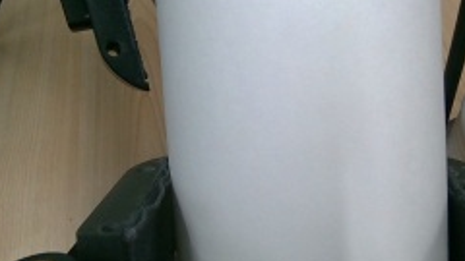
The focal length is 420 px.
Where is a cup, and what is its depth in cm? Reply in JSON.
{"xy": [303, 165], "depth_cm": 7.1}
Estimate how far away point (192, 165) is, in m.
0.079
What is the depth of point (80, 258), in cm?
6.8
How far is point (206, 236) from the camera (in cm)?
7.8
